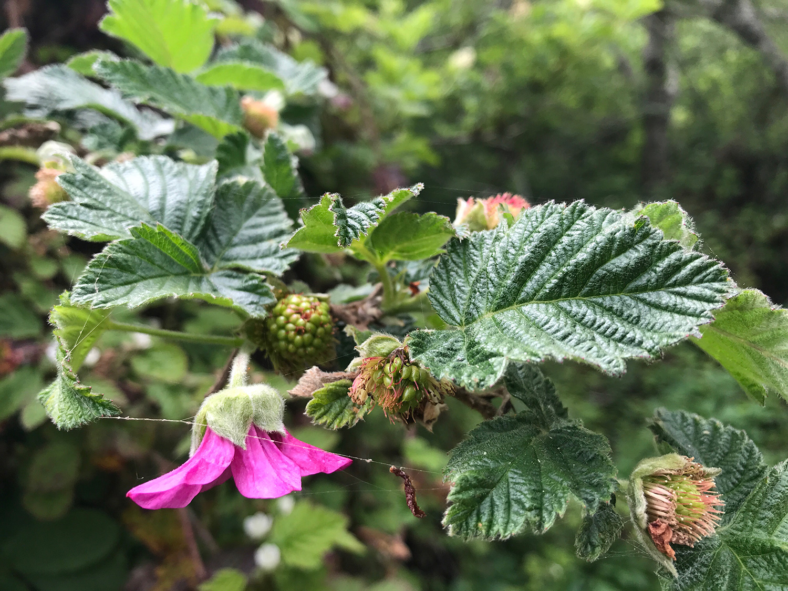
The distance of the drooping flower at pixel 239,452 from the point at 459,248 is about five centimetres.
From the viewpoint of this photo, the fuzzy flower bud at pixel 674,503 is nine centimetres away.
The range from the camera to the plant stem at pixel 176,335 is eleven centimetres.
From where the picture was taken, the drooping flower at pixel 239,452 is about nine centimetres away.
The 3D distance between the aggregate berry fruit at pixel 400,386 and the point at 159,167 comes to seven centimetres.
